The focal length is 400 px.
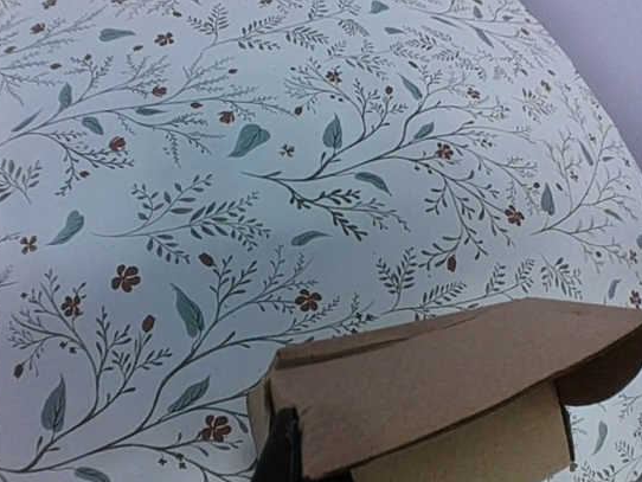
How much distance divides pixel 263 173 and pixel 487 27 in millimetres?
348

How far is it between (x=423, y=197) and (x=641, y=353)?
0.655ft

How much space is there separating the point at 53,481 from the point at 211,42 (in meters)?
0.326

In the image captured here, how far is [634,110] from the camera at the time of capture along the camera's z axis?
0.414 meters

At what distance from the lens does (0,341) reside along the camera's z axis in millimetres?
174

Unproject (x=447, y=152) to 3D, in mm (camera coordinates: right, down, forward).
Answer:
(100, -69, 302)

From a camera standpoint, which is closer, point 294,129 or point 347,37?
point 294,129

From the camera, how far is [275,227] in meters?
0.243

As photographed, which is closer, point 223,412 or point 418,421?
point 418,421

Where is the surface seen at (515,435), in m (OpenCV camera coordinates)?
(0.067, 0.067, 0.117)

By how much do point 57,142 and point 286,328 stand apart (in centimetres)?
19.6

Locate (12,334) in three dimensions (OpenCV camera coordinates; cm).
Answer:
(-17.3, 5.6, 17.8)

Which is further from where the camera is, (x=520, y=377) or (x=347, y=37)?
(x=347, y=37)

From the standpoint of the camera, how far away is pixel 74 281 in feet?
0.654

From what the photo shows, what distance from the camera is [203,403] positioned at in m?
0.194

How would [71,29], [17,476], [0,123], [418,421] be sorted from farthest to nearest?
[71,29]
[0,123]
[17,476]
[418,421]

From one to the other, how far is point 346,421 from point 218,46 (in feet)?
0.990

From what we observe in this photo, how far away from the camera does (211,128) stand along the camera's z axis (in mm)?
260

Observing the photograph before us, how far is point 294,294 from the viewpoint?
0.753ft

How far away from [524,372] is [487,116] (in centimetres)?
30.8

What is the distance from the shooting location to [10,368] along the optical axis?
0.170m

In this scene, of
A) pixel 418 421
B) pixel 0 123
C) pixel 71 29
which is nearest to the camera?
pixel 418 421

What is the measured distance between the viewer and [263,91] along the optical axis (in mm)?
283
